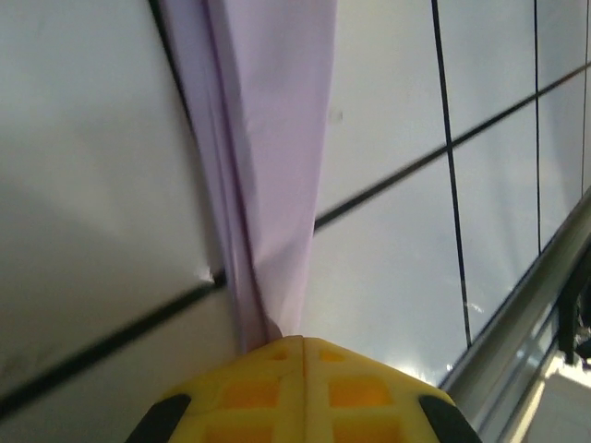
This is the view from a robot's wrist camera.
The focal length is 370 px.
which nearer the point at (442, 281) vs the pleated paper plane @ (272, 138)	The pleated paper plane @ (272, 138)
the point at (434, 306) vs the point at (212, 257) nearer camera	The point at (212, 257)
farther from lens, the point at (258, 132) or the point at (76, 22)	The point at (258, 132)
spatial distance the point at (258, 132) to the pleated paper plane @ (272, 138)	0.4 cm
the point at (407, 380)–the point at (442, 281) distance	9.1 cm
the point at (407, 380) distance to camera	6.9 cm
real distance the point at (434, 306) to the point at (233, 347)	9.5 cm
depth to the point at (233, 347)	8.7 cm
